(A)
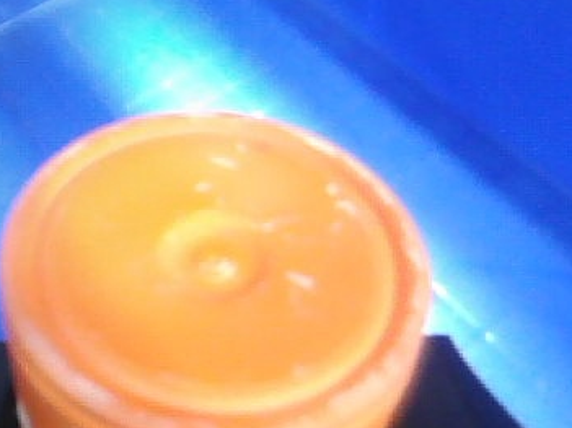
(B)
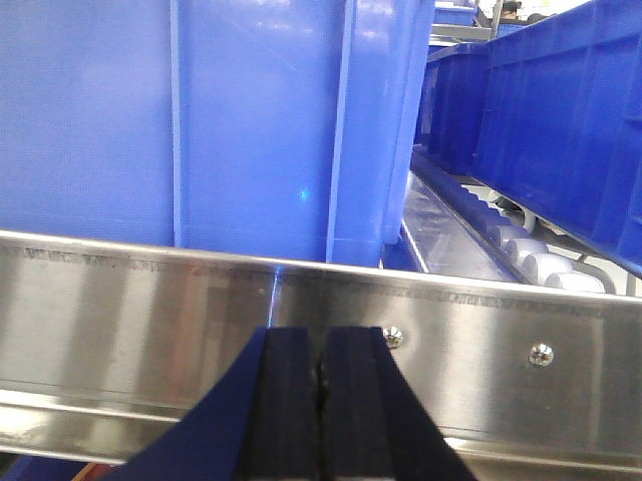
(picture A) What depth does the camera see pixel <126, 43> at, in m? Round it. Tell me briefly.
The image puts pixel <126, 43> at a depth of 0.35 metres.

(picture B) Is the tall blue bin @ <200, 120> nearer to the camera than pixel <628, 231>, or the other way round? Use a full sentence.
Comparing pixel <628, 231> with the tall blue bin @ <200, 120>, the nearer to the camera is the tall blue bin @ <200, 120>.

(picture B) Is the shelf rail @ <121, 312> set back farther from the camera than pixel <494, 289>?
Yes.

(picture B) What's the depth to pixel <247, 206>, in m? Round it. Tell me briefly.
Pixel <247, 206> lies at roughly 0.21 metres from the camera.

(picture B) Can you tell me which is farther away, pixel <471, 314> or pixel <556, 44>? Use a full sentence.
Between pixel <471, 314> and pixel <556, 44>, the greater distance from the camera belongs to pixel <556, 44>.

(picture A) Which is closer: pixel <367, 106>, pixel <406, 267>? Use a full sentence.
Of the two, pixel <367, 106> and pixel <406, 267>, the one nearest the camera is pixel <406, 267>.

